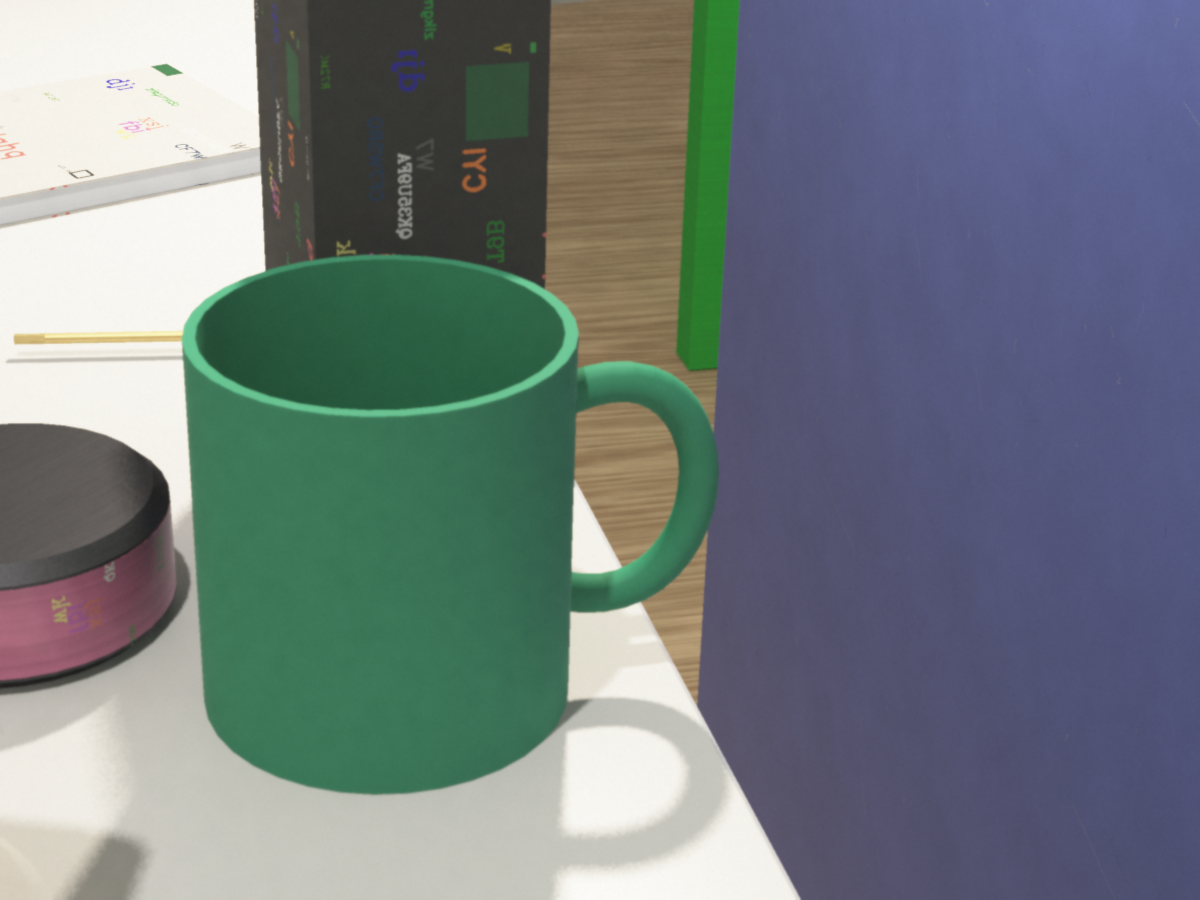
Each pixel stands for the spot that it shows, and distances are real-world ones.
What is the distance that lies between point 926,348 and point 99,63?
0.418m

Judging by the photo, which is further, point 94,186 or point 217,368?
point 94,186

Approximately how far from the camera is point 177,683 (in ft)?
1.782

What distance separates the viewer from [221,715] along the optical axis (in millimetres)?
518

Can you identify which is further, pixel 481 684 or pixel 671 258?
pixel 671 258

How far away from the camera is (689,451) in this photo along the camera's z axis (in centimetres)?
52.5

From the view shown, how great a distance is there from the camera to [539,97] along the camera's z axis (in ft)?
1.850

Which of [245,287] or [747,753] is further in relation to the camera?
[747,753]

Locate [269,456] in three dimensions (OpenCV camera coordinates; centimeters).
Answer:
(-7.1, 0.1, 47.0)

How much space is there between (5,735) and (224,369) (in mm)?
102

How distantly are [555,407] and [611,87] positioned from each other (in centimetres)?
275.7

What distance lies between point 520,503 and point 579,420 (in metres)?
1.731

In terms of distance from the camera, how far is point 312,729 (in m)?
0.499

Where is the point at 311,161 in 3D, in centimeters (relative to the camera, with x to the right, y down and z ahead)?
(-7.3, -7.3, 55.4)

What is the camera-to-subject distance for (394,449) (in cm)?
46.4

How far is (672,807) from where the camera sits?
1.652ft

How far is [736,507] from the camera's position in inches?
55.48
